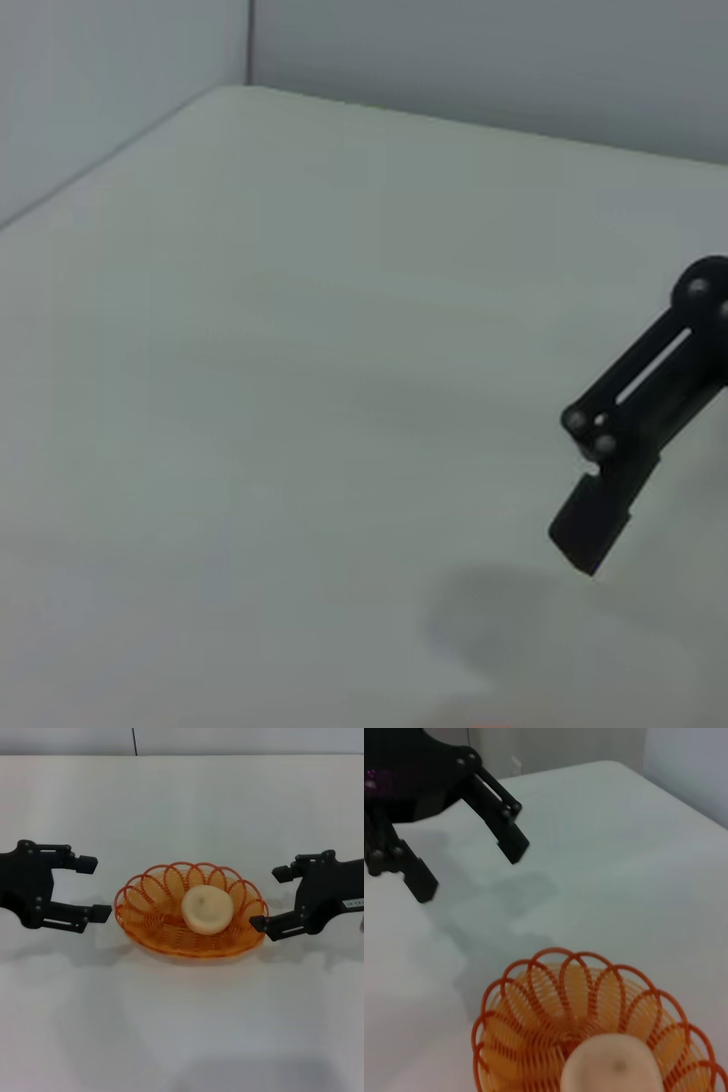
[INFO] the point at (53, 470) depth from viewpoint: 54.7 centimeters.
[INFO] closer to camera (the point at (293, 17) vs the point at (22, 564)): The point at (22, 564).
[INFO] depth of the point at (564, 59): 87.4 centimeters.
